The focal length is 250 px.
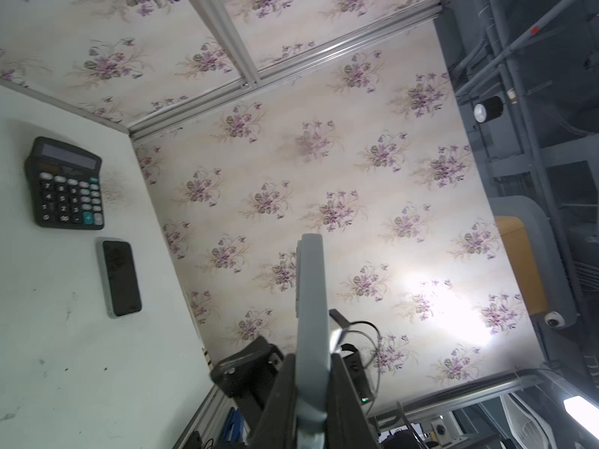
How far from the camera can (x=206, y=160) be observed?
0.801 metres

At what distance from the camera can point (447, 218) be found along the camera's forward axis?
0.752m

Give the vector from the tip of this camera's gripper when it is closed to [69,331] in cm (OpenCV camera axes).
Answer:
(-37.6, 11.2, 33.7)

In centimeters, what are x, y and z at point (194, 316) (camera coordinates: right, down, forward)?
(-33.4, 27.6, 83.4)

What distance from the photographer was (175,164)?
2.654 feet

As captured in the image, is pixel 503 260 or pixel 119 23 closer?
pixel 119 23

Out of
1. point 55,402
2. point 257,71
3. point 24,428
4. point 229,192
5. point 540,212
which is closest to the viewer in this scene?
point 24,428

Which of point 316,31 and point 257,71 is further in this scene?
point 257,71

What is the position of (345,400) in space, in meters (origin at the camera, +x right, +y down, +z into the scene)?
(0.013, 0.044, 0.068)

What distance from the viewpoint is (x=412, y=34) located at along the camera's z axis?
0.718 meters

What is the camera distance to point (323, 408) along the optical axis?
0.244 feet

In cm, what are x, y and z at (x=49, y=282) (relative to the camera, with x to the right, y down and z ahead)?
(-40.0, 8.6, 42.7)

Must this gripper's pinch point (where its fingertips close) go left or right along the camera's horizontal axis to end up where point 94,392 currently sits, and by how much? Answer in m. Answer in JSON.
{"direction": "left", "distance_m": 0.342}

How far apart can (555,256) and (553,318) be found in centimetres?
48.4

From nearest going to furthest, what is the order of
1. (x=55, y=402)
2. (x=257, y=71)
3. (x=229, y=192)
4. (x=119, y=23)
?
(x=55, y=402), (x=119, y=23), (x=257, y=71), (x=229, y=192)

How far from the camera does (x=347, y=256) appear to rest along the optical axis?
787 millimetres

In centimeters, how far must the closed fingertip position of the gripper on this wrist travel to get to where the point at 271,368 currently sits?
25.4

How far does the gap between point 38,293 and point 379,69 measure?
0.893 m

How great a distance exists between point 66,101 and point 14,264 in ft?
1.277

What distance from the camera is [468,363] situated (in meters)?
0.758

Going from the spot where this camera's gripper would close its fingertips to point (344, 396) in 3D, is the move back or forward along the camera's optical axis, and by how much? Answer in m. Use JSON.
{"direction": "back", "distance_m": 0.025}

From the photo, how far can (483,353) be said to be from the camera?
751 millimetres

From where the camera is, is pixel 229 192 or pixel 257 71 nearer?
pixel 257 71

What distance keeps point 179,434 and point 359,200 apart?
70.3 cm

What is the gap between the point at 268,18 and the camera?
57.6 cm

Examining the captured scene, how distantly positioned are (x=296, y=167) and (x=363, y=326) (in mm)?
513

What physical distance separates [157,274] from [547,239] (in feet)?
8.674
